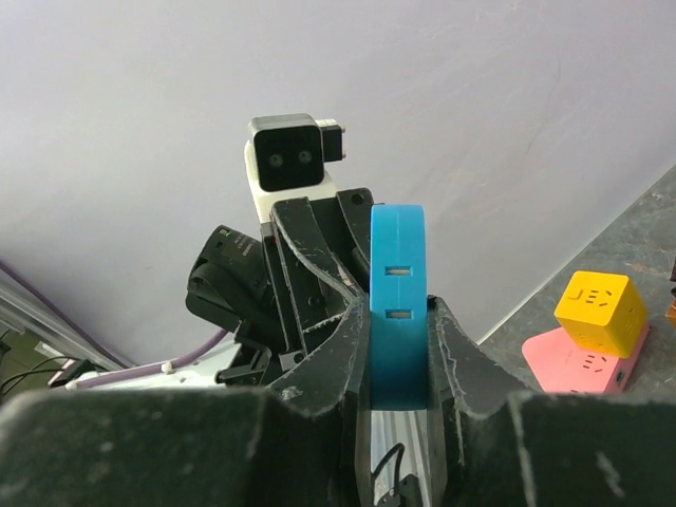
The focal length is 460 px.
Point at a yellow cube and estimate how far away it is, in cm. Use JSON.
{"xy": [601, 314], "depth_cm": 42.4}
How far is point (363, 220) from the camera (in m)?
0.264
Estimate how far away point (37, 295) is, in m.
0.677
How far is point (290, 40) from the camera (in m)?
0.599
